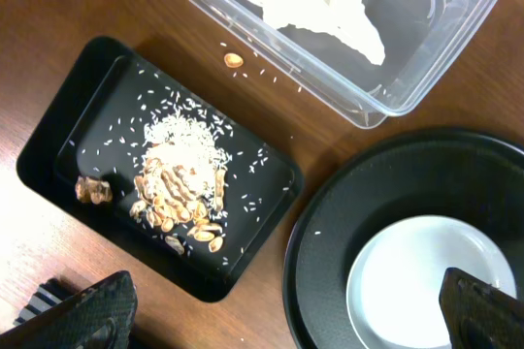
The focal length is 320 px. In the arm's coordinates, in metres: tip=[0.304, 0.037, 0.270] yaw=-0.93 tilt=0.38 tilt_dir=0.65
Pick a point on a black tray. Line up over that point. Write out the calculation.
Black tray: pixel (106, 83)
Spot straight below the gripper: (290, 185)
Error right in the image: about -0.217 m
Error up in the image: about 0.117 m
Image right, in the arm's axes = (cos(yaw), sin(yaw)) = (cos(-0.93), sin(-0.93)) = (0.598, -0.802)
Image up, in the arm's axes = (-sin(yaw), cos(yaw)) = (0.802, 0.598)
Move = error right * image right + error up * image up = -0.217 * (0.598, -0.802) + 0.117 * (0.802, 0.598) = (-0.036, 0.244) m
Goal = tip + move = (0.304, 0.037) + (-0.036, 0.244) = (0.268, 0.281) m
Length of the move = sqrt((-0.036)^2 + 0.244^2) = 0.247 m
Lined up to begin with (within 0.02 m)? 0.247 >= 0.02, so no
